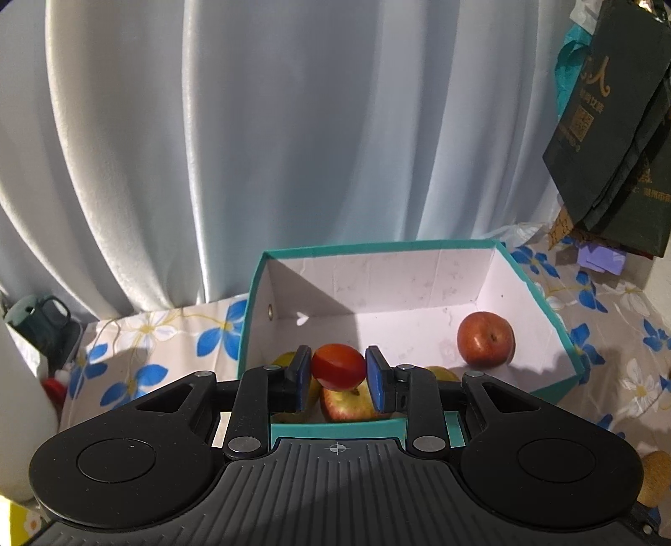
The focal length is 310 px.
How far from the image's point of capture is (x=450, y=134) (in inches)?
15.69

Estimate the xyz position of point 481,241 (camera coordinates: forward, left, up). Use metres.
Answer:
(0.353, -0.177, 0.043)

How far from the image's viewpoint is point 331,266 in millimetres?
360

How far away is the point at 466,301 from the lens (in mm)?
414

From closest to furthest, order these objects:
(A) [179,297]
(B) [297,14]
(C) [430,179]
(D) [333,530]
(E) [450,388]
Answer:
(D) [333,530] < (E) [450,388] < (B) [297,14] < (A) [179,297] < (C) [430,179]

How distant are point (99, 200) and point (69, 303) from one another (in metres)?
0.228

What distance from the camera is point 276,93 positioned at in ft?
0.969

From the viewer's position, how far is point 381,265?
36.5cm

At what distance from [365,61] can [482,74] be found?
0.560ft

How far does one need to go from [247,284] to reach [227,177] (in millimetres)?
167

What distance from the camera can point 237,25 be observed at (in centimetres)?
22.4

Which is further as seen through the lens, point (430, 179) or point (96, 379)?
point (430, 179)

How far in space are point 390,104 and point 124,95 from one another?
0.316 meters

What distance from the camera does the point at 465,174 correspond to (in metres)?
0.442

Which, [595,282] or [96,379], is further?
[595,282]

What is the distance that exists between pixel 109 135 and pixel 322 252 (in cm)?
27.6

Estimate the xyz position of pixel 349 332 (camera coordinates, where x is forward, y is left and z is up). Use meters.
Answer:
(0.387, -0.017, -0.068)

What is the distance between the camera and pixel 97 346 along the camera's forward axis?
1.184 feet

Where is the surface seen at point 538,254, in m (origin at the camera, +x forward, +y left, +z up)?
(0.509, -0.388, 0.043)

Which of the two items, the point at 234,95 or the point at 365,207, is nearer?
the point at 234,95

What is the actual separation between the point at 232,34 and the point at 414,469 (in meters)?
0.348

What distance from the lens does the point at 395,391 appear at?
0.099m

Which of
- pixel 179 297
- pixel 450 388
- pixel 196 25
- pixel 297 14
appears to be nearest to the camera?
pixel 450 388
